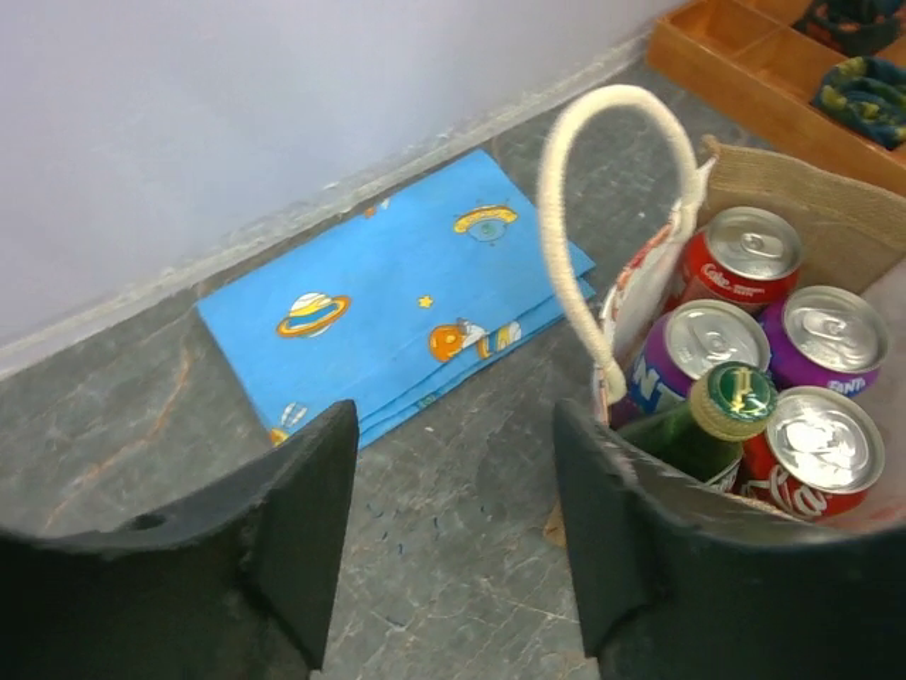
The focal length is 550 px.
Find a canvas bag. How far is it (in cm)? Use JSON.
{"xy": [847, 220], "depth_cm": 30.9}
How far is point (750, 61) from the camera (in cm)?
55.2
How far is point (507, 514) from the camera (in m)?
0.363
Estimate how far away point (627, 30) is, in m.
0.568
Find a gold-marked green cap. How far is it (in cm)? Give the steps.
Position in the image: (734, 397)
Edge pixels: (715, 435), (750, 365)
Apparent span = √((750 − 715)² + (435 − 365)²) = 78 px
Real span ≈ 2.9 cm
Distance = focal length × real span / apparent span = 550 × 2.9 / 78 = 20.4 cm
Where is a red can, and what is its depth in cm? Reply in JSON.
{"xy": [743, 261], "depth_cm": 31.9}
